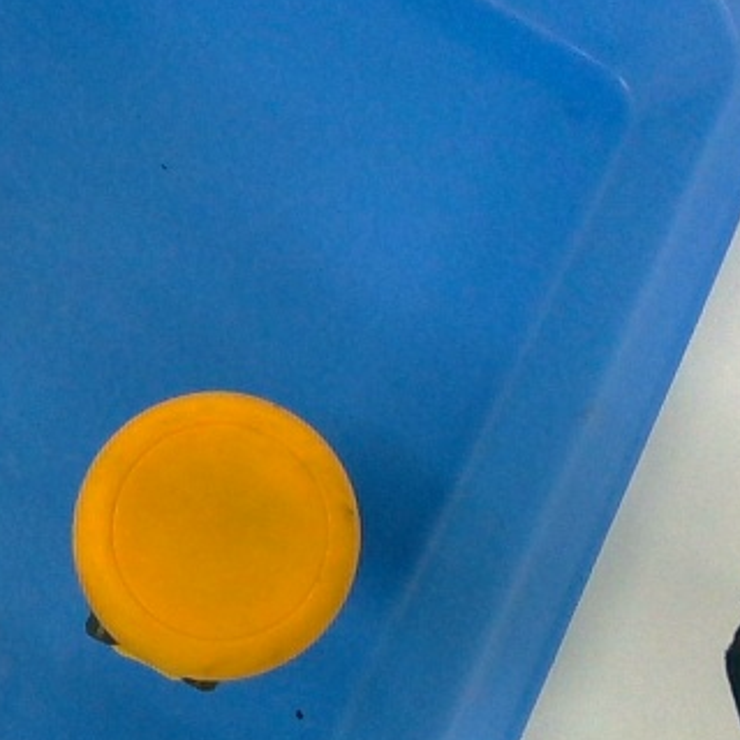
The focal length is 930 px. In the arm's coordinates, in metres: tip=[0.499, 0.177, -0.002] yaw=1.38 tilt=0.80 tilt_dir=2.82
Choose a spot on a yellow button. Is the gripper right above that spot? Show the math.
Yellow button: at (216, 533)
Going straight down, the gripper lands at: (318, 632)
Offset right in the picture ≈ -0.014 m
Offset up in the picture ≈ 0.013 m
Picture right, in the arm's axes = (cos(yaw), sin(yaw)) = (cos(1.38), sin(1.38)) = (0.190, 0.982)
Picture up, in the arm's axes = (-sin(yaw), cos(yaw)) = (-0.982, 0.190)
Move = offset right · picture right + offset up · picture up = -0.014 · (0.190, 0.982) + 0.013 · (-0.982, 0.190) = (-0.015, -0.011) m
Target = tip + move = (0.499, 0.177) + (-0.015, -0.011) = (0.484, 0.166) m
Distance to move = √((-0.015)² + (-0.011)²) = 0.019 m
Lined up (within 0.02 m)? 0.019 < 0.02, so yes
